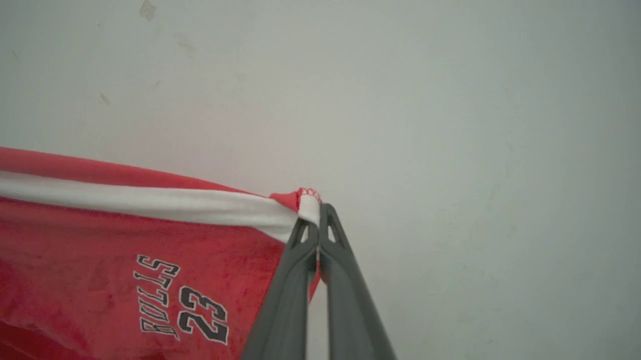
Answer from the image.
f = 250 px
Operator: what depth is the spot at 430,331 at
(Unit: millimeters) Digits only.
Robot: 268
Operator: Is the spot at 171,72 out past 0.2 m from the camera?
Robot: Yes.
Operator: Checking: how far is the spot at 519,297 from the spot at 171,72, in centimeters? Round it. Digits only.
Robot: 42
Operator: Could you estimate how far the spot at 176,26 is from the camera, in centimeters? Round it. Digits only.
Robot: 24
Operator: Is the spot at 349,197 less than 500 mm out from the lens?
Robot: Yes.
